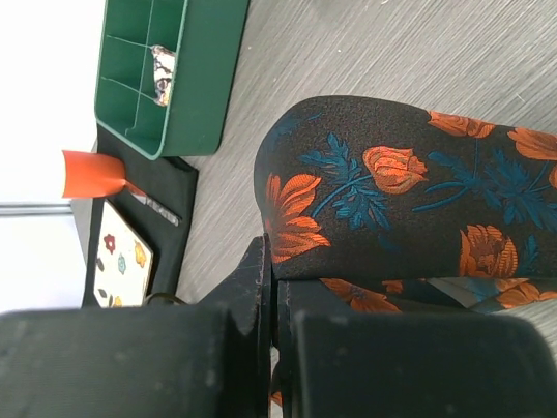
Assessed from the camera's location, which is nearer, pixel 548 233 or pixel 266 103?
pixel 548 233

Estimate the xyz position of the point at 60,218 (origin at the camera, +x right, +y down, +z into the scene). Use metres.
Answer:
(-0.556, 0.025, 1.041)

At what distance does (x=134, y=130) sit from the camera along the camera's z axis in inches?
21.40

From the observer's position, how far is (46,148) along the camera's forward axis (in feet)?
2.884

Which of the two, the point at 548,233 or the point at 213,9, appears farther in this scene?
the point at 213,9

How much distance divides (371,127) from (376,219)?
34mm

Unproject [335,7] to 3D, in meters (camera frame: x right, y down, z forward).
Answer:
(0.054, -0.188, 0.373)

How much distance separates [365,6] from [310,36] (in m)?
0.066

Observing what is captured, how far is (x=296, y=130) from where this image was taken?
132mm

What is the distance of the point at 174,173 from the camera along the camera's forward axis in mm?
578

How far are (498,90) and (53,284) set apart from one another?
3.193 feet

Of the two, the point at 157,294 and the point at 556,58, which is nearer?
the point at 556,58

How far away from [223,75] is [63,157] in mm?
343

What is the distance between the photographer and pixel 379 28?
0.339m

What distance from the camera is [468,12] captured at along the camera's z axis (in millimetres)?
285

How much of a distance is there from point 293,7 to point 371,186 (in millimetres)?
356

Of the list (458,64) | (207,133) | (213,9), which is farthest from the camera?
(207,133)

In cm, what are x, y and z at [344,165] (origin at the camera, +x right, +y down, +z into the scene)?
(2.0, -1.3, 12.2)

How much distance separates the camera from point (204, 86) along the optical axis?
46.3 cm

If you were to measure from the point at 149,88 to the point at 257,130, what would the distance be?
0.577 ft

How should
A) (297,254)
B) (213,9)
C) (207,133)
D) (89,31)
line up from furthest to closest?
(89,31) > (207,133) > (213,9) > (297,254)

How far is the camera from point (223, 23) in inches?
17.69

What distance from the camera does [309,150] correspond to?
0.126m
